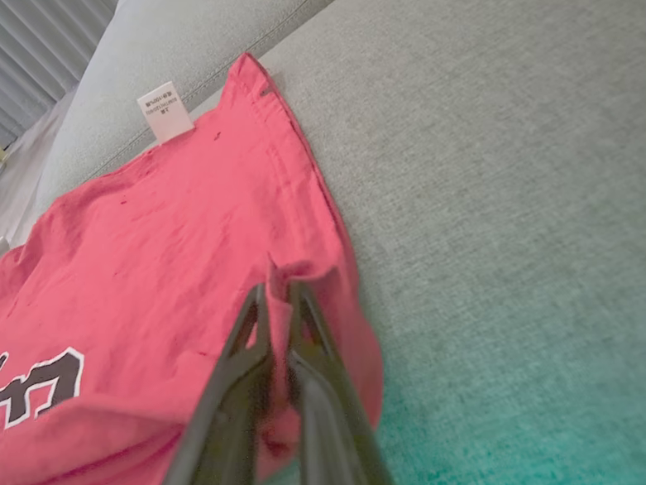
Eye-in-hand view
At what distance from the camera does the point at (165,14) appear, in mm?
It's about 661 millimeters away.
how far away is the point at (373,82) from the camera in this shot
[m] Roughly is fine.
Looks like 0.19 meters.
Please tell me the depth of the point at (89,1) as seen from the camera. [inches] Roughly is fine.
The point at (89,1) sits about 118 inches away.
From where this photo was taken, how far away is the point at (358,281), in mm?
Approximately 131 millimeters.
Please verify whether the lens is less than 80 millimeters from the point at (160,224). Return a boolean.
False
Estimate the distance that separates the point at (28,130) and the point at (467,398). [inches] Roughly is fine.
Estimated: 165 inches.
